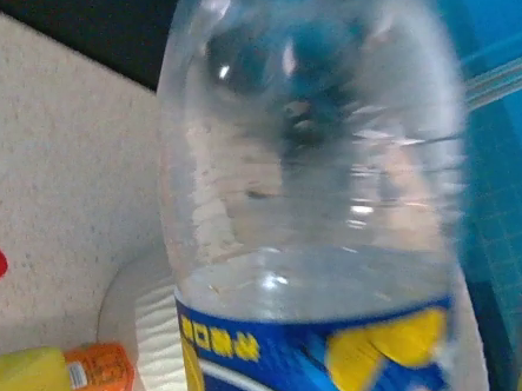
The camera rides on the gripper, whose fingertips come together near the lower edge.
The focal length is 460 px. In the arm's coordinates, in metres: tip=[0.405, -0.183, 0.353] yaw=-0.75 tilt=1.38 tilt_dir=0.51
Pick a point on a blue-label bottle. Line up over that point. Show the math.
Blue-label bottle: pixel (310, 230)
Going straight down, the gripper lands at: (292, 373)
Offset right in the image: about -0.014 m (as if seen from straight overhead; perspective puts the point's pixel right of the landing spot)
Offset up in the image: about 0.022 m
Image right, in the arm's axes = (cos(yaw), sin(yaw)) = (cos(-0.75), sin(-0.75)) = (0.732, -0.682)
Image up, in the arm's axes = (-sin(yaw), cos(yaw)) = (0.682, 0.732)
Move = offset right * image right + offset up * image up = -0.014 * (0.732, -0.682) + 0.022 * (0.682, 0.732) = (0.005, 0.026) m
New position = tip + move = (0.405, -0.183) + (0.005, 0.026) = (0.410, -0.157) m
Distance to move = sqrt(0.005^2 + 0.026^2) = 0.026 m
Already lined up (within 0.02 m)? 0.026 >= 0.02, so no
